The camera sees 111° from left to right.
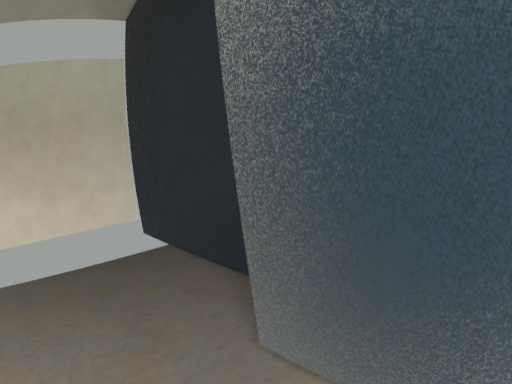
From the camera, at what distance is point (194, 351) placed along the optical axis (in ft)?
2.929

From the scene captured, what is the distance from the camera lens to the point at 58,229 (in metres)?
3.532

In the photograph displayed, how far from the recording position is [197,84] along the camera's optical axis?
1.688 meters

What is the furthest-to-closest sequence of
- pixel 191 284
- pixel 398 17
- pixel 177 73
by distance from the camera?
pixel 177 73
pixel 191 284
pixel 398 17

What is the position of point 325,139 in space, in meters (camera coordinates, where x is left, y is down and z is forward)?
(-0.144, -0.109, 0.529)

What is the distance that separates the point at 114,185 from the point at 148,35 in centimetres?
282.5

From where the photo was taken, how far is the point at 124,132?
433.2cm

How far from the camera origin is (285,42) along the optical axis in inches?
21.75

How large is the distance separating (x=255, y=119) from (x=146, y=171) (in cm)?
238.9

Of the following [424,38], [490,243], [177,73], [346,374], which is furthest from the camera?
[177,73]

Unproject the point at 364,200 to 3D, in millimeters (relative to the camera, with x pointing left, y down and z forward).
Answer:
(-211, 16, 485)

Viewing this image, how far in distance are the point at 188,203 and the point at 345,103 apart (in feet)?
5.734

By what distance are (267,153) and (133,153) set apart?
2.877m

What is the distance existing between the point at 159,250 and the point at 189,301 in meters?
1.195

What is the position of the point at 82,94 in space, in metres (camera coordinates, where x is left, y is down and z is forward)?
(3.061, -1.720, 3.757)

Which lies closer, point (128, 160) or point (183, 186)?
point (183, 186)

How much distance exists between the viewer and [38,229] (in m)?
3.291

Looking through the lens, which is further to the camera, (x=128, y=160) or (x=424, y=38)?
(x=128, y=160)

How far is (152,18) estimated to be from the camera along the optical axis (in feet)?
7.162

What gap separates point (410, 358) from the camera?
0.429 metres

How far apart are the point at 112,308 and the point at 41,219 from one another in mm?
3415

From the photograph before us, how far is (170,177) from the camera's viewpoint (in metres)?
2.245

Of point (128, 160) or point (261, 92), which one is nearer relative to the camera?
point (261, 92)
